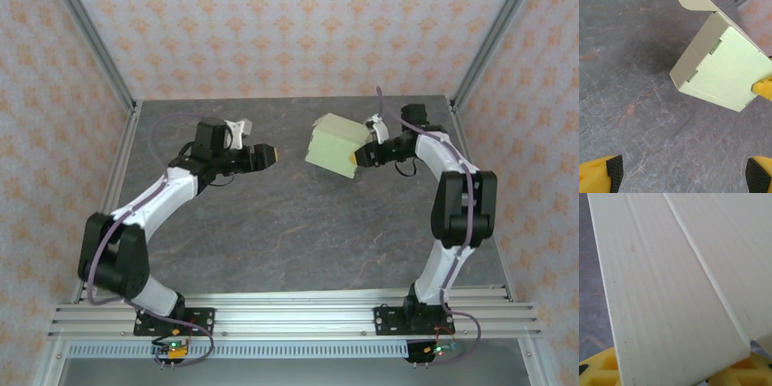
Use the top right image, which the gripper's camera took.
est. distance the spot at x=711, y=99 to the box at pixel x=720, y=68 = 0.056 m.
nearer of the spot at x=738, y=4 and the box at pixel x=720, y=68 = The box at pixel x=720, y=68.
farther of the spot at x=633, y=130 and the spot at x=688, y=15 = The spot at x=688, y=15.
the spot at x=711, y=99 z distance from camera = 0.263 m.
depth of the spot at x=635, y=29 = 0.332 m.
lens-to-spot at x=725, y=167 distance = 0.382 m.
